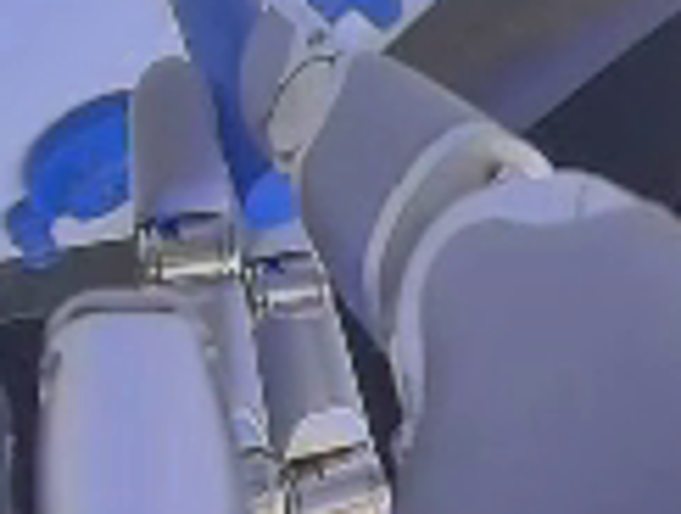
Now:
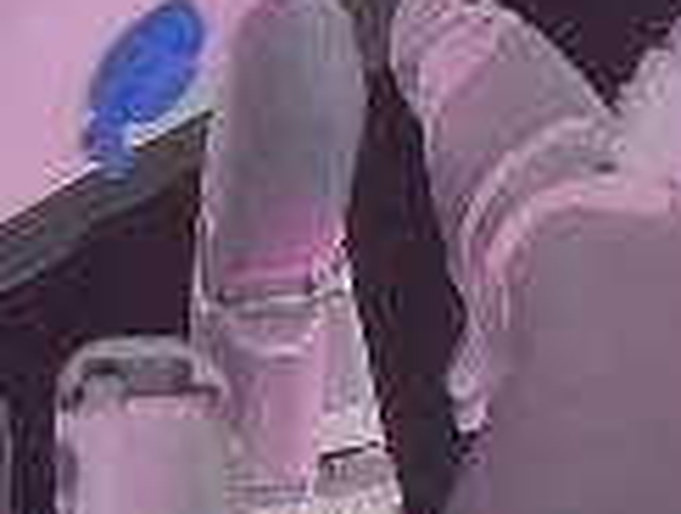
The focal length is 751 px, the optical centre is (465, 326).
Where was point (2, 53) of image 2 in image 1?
out of view
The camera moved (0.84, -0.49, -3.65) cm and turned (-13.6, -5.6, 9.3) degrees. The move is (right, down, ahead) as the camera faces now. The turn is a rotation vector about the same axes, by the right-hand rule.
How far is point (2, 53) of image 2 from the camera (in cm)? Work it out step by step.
In image 1: out of view, so can't triangulate
Depth by eye ~ 22.5 cm
